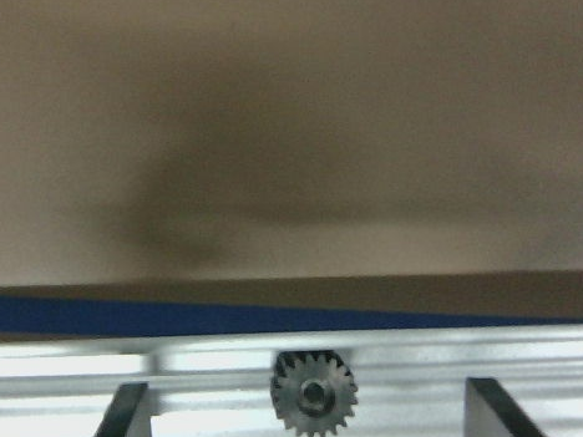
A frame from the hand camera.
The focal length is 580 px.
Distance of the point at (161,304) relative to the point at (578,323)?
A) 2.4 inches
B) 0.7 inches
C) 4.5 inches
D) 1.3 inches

C)

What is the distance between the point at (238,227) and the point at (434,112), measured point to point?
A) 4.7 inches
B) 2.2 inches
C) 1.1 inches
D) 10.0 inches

B)

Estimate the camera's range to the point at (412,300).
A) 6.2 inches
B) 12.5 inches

A)

